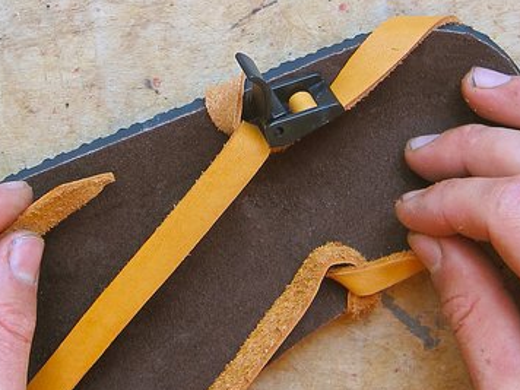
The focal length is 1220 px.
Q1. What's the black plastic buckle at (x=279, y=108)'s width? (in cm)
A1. 2.4

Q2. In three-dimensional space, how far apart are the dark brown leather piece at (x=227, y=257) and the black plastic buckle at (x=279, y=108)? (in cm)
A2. 6.2

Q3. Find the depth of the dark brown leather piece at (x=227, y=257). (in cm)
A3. 42.8

